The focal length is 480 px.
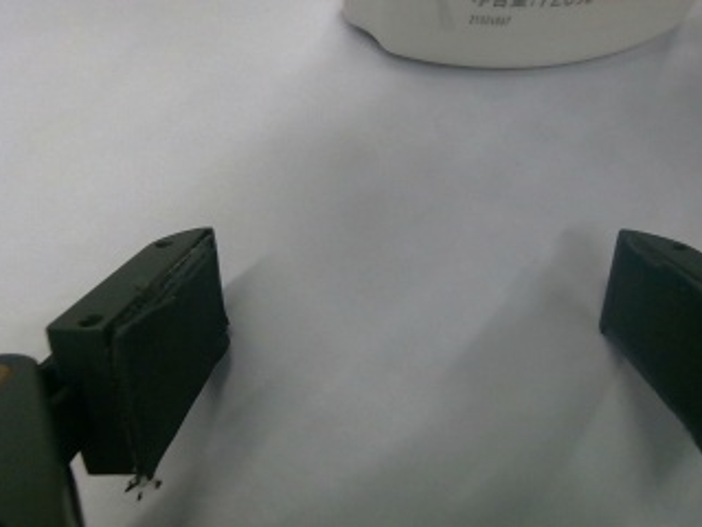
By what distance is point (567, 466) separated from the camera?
0.089 meters

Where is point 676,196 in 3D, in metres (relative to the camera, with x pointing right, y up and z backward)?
(0.081, 0.017, -0.113)

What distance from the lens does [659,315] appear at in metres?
0.072

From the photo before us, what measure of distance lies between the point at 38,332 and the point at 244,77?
81 mm

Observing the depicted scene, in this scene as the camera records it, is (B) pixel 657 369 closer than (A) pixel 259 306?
Yes

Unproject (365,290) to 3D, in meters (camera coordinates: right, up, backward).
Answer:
(0.003, -0.006, -0.107)

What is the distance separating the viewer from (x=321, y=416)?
9.6 centimetres

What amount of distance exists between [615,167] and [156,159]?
11.7 cm

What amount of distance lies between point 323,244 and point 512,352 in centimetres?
4.9

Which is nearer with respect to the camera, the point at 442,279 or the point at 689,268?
the point at 689,268

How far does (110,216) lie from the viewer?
11.8cm

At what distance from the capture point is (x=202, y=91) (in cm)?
13.3

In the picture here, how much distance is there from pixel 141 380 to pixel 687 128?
5.53 inches

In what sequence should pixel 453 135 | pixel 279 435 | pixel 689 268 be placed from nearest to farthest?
pixel 689 268 < pixel 279 435 < pixel 453 135

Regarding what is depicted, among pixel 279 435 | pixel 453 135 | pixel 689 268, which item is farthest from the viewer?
pixel 453 135

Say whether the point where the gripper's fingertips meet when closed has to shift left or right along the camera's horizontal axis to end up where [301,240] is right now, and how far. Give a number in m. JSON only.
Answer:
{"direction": "left", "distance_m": 0.029}

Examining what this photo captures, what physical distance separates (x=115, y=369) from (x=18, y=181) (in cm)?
8.8

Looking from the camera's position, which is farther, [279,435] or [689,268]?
[279,435]

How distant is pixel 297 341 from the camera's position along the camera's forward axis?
10.3cm

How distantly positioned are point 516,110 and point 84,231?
0.371ft

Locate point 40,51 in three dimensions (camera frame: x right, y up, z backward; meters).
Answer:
(-0.088, 0.060, -0.142)

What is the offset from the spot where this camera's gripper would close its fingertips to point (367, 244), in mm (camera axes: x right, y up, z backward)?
(-14, 6, -1)

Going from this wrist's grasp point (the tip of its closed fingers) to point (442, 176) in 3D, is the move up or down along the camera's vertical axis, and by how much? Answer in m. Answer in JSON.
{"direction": "up", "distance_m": 0.024}

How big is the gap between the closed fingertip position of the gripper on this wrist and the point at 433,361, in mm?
22

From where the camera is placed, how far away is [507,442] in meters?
0.092

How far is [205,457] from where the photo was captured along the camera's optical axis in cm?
9.4

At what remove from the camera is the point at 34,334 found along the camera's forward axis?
106 mm
